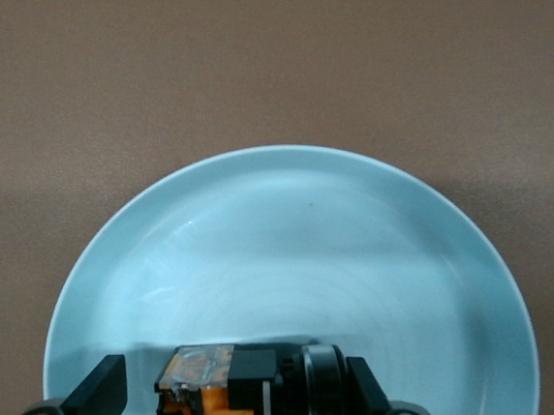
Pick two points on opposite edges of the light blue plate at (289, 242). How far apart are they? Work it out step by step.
Physical size ≈ 16.9 cm
Edges: (54, 314), (516, 286)
Size in the image = √((516 - 54)² + (314 - 286)²) = 463 px
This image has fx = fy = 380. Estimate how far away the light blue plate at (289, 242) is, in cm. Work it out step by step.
Distance from the camera = focal length × physical size / size in the image = 380 × 16.9 / 463 = 13.9 cm
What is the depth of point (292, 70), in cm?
14.9
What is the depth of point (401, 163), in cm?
15.1
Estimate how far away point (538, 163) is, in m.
0.150
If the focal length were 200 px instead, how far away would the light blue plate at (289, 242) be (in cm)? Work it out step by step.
Distance from the camera = focal length × physical size / size in the image = 200 × 16.9 / 463 = 7.3 cm
